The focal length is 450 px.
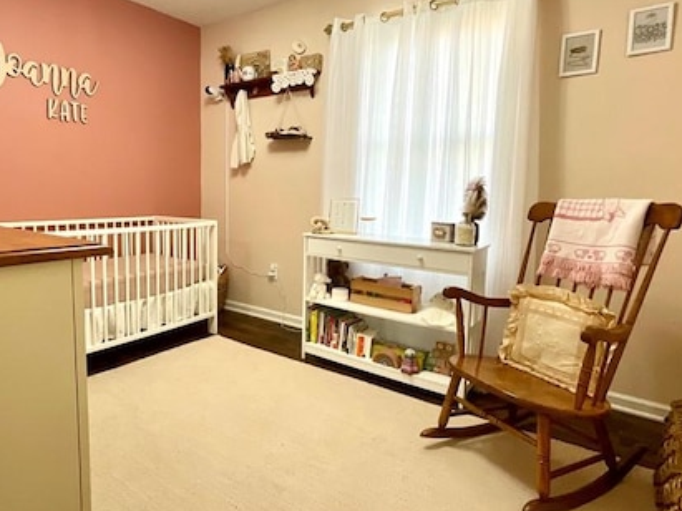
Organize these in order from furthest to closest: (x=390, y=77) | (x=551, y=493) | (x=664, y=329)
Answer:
(x=390, y=77) → (x=664, y=329) → (x=551, y=493)

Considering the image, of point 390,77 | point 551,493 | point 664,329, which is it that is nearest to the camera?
point 551,493

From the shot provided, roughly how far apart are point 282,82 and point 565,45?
169 centimetres

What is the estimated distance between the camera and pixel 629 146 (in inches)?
88.6

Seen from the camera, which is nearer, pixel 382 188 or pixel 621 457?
pixel 621 457

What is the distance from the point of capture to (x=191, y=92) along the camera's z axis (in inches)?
139

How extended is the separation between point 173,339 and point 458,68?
7.94 ft

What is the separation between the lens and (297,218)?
10.7 ft

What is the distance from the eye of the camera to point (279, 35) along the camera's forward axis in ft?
10.4

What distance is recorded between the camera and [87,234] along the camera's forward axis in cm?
228

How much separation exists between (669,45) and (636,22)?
0.17 meters

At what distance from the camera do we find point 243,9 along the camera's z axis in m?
3.22

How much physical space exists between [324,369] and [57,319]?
205 centimetres

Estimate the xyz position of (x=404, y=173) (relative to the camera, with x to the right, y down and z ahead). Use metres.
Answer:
(0.35, -0.49, 2.71)

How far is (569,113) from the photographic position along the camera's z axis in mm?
2358

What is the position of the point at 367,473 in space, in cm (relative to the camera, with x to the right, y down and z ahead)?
(8, 80, 171)

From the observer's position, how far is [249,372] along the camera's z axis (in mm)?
2482

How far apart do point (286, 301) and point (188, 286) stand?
82 centimetres

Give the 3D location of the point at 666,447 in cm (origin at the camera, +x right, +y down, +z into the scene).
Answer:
(106, 63, 170)

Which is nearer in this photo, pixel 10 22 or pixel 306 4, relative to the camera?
pixel 10 22

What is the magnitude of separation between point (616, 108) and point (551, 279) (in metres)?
0.85

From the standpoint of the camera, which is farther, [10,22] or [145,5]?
[145,5]

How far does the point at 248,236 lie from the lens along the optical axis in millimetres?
3542
